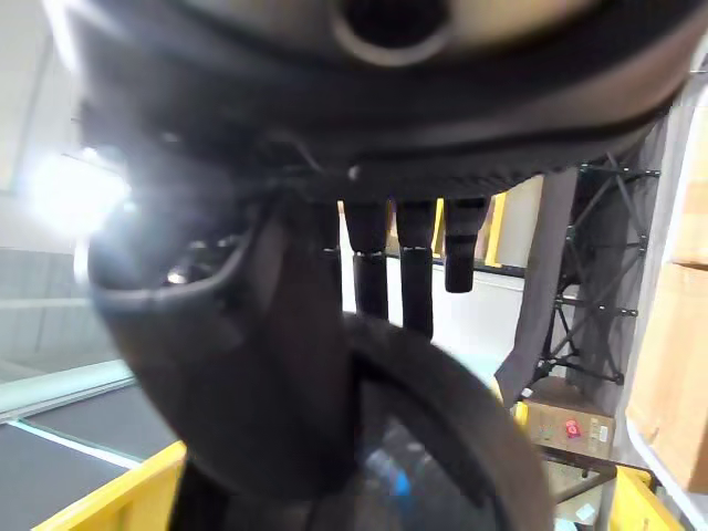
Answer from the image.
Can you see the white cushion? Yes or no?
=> no
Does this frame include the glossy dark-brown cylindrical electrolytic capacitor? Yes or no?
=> no
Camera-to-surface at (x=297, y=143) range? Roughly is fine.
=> 5 centimetres
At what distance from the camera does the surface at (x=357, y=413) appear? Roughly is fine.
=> 7 centimetres
